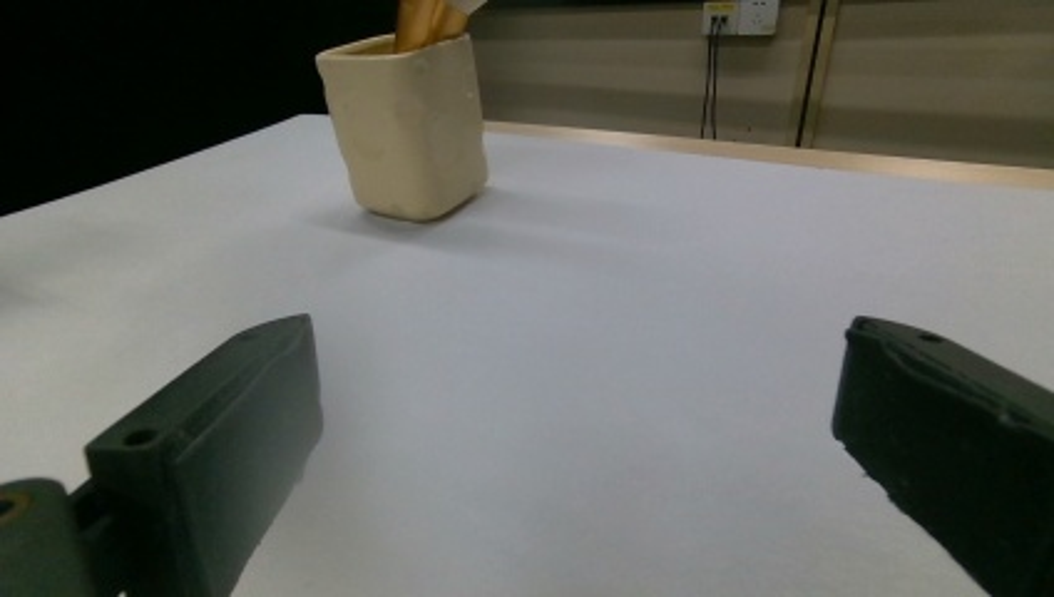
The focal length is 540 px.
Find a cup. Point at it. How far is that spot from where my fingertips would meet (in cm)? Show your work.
Where the fingertips would meet: at (569, 329), depth ≈ 11.2 cm
Cup: at (406, 123), depth ≈ 32.6 cm
Forward = object depth − fingertip depth = 32.6 − 11.2 = 21.4 cm
Right of the fingertips ≈ -8.1 cm
Down from the fingertips ≈ -11.2 cm
Distance = √(forward² + right² + down²) = √(21.4² + (-8.1)² + (-11.2)²) = 25.5 cm
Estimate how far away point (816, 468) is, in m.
0.181
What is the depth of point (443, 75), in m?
0.334
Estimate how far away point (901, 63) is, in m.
1.201
